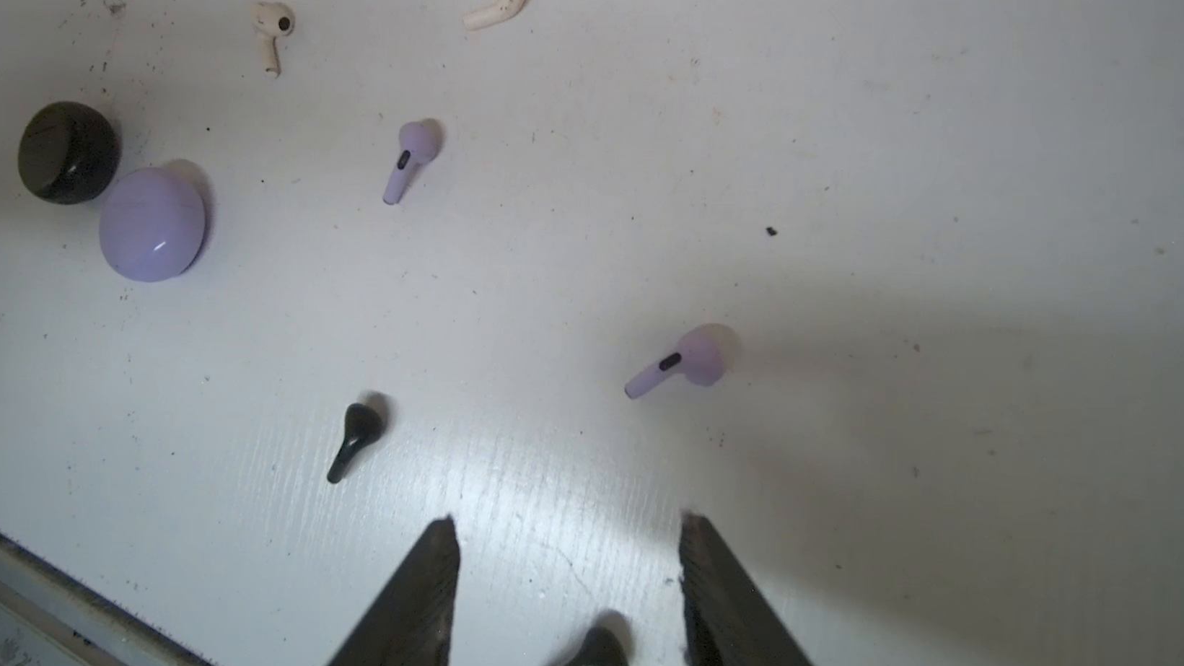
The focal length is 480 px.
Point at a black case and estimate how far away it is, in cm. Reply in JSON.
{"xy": [68, 151], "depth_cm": 24.1}
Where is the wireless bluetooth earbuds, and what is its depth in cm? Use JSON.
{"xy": [409, 157], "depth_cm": 20.2}
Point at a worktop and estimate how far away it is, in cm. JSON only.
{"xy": [869, 97], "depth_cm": 15.9}
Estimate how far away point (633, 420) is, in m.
0.17
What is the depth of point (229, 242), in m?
0.23
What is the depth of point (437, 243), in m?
0.20
